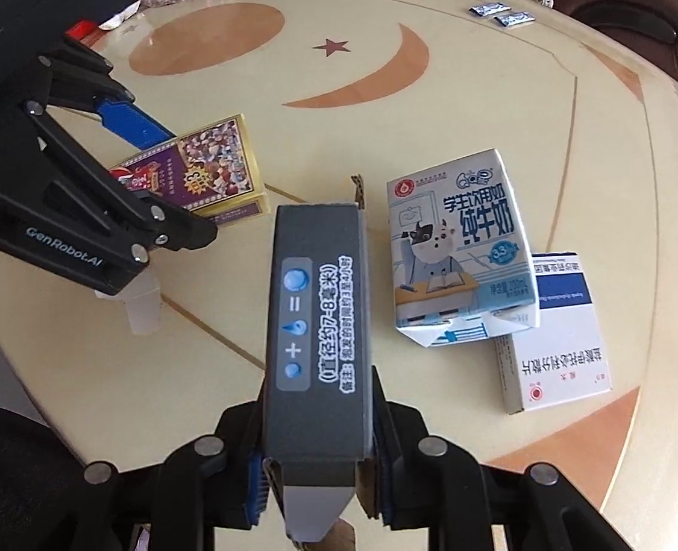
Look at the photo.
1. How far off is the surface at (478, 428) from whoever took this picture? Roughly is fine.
Around 0.17 m.
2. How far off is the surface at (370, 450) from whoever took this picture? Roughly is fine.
Around 0.08 m.
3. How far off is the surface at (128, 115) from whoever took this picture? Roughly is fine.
Around 0.15 m.
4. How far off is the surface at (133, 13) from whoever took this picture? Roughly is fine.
Around 0.43 m.
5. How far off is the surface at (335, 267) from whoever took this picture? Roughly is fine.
Around 0.09 m.
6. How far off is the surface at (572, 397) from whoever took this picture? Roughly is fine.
Around 0.15 m.
